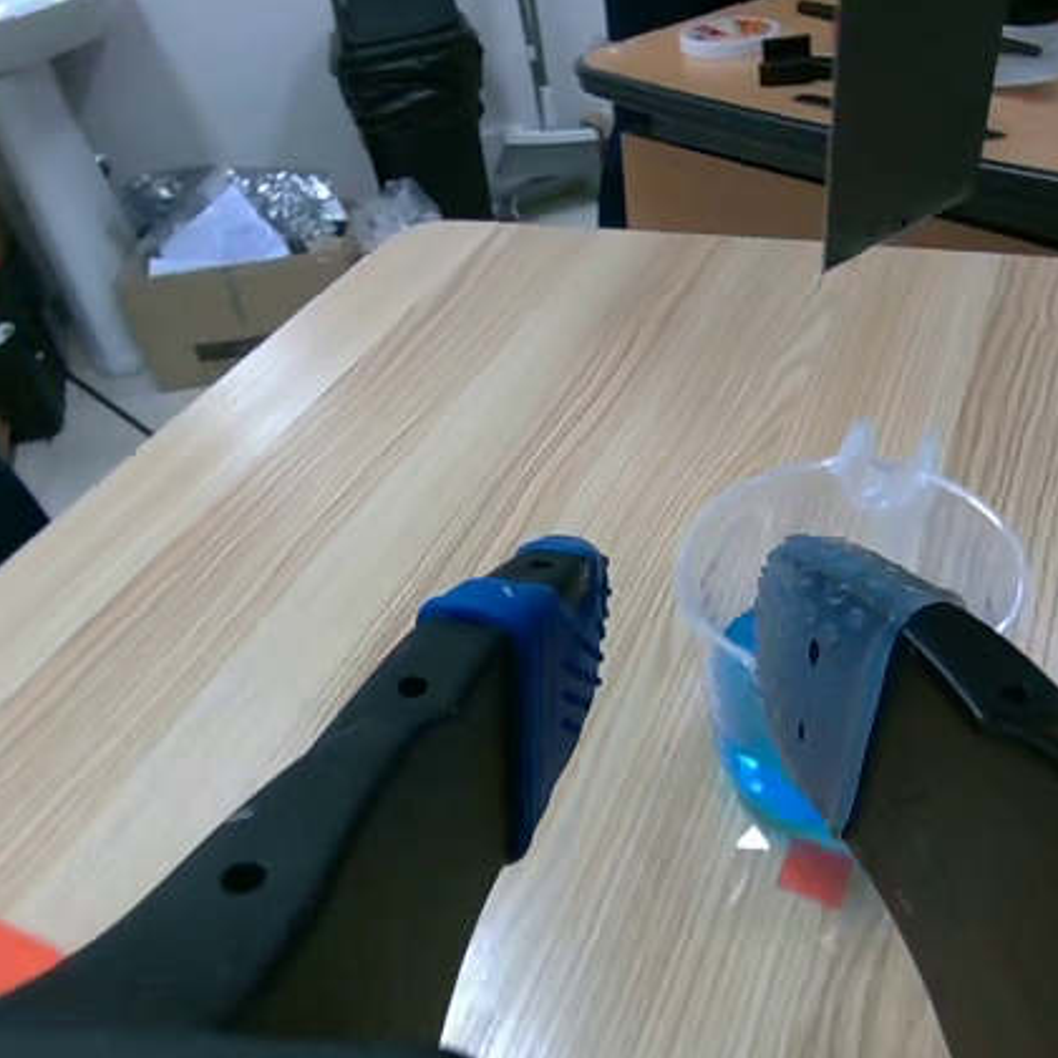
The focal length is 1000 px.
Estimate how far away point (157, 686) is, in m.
0.39
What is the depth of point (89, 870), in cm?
32.7
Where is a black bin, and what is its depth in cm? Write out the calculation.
Pixel: (409, 59)
Opposite edges: (345, 99), (479, 91)
Size in pixels = sqrt((479 - 345)**2 + (99 - 91)**2) = 134 px
Real size ~ 28.5 cm
Depth = focal length * real size / size in pixels = 1000 * 28.5 / 134 = 212.7 cm
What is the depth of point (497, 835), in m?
0.12
